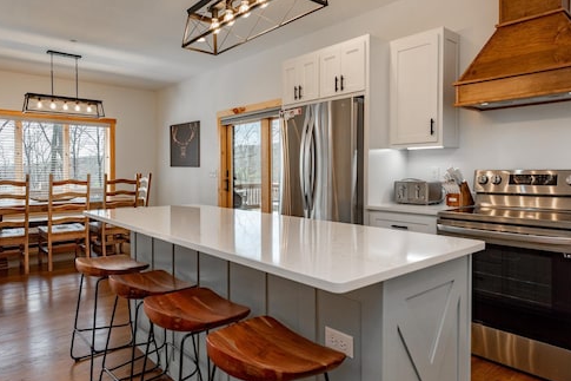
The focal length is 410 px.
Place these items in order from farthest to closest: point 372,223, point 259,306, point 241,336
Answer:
point 372,223
point 259,306
point 241,336

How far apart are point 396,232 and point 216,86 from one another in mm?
4541

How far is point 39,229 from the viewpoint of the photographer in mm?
4884

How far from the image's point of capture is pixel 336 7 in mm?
3717

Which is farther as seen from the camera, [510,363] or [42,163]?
[42,163]

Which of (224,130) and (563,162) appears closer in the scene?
(563,162)

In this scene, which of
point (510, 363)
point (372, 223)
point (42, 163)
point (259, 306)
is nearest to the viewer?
point (259, 306)

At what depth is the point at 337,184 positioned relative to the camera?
11.2ft

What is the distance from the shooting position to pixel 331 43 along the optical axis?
13.8 feet

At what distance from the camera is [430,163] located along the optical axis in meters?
3.51

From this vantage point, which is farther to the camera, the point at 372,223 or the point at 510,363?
the point at 372,223

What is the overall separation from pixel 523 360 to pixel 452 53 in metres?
2.14

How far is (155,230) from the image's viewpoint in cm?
195

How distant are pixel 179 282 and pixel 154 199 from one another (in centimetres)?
552

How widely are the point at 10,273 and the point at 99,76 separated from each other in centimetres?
313

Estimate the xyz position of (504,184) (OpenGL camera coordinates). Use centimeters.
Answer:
(153, 4, -300)

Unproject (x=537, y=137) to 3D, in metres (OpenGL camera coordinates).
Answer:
(1.70, 0.36, -2.91)

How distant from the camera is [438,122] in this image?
10.2 ft

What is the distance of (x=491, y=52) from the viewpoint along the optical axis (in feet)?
9.08

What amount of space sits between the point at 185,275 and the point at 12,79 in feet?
17.4

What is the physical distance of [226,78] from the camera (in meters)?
5.64

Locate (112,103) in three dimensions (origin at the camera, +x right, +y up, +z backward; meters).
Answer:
(-2.95, 1.48, -6.79)

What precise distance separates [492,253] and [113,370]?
239 cm
